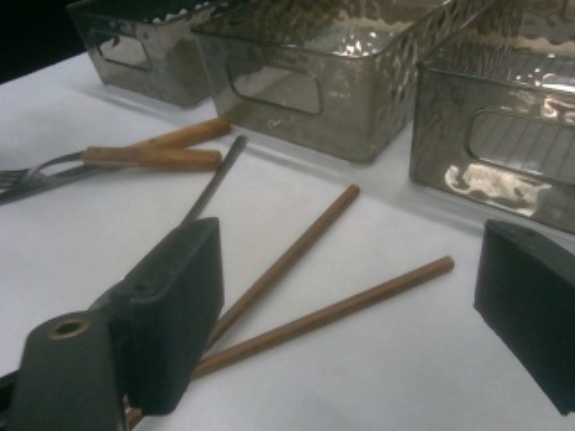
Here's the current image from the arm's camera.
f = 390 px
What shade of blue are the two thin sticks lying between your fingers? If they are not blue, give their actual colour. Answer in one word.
Brown

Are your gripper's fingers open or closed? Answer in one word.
Open

At what distance from the camera does the spot at pixel column 250, row 230 appear? A rough figure will do.
9 in

How far does the chopsticks located at column 338, row 311 lie from the point of view of this shot? A rough figure will do.
7 in

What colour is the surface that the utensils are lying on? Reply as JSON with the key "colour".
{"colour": "white"}

